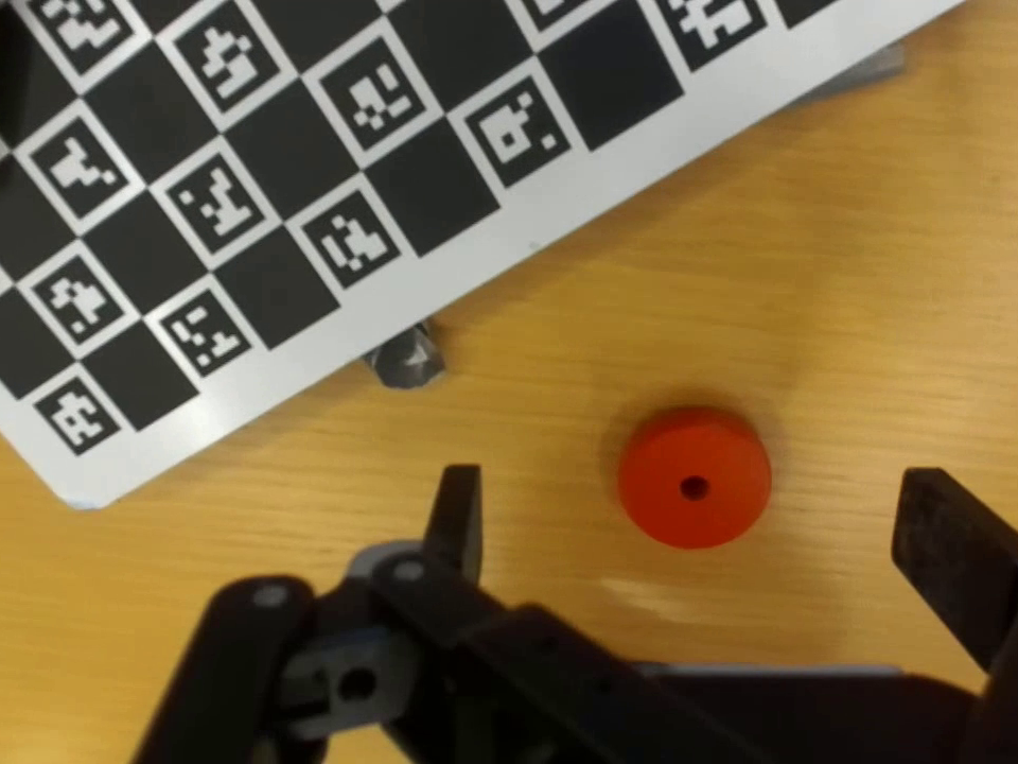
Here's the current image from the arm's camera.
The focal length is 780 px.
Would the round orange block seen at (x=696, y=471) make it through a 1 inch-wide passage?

Nope

